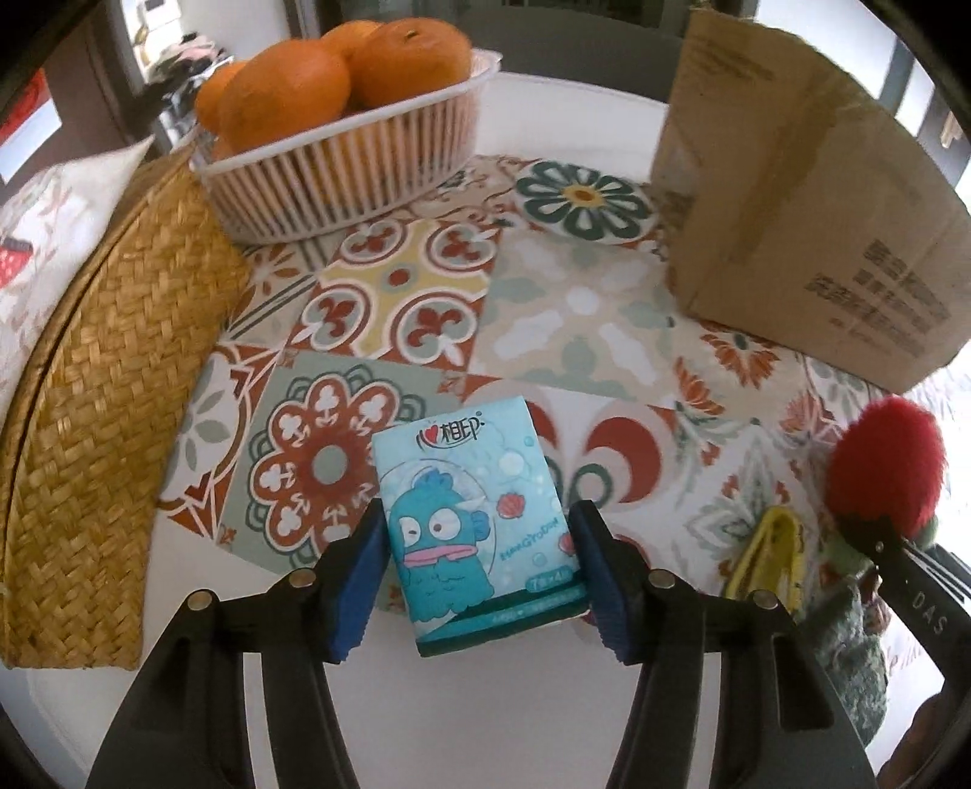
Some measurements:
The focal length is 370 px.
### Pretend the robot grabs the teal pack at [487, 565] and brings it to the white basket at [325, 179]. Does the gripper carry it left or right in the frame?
left

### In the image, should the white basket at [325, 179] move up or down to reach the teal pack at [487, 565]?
down

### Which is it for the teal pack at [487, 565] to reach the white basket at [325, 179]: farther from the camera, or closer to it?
farther

